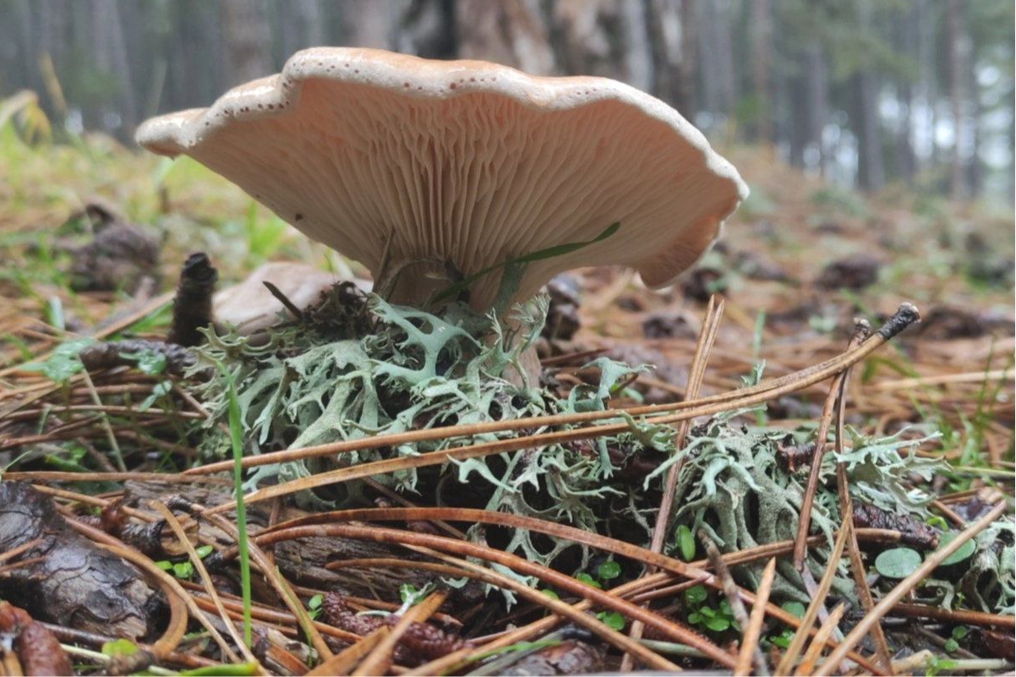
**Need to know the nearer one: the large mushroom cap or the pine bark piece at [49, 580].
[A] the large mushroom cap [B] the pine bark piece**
[B] the pine bark piece

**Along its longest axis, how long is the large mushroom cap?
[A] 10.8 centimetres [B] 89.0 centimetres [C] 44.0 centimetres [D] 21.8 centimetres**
[A] 10.8 centimetres

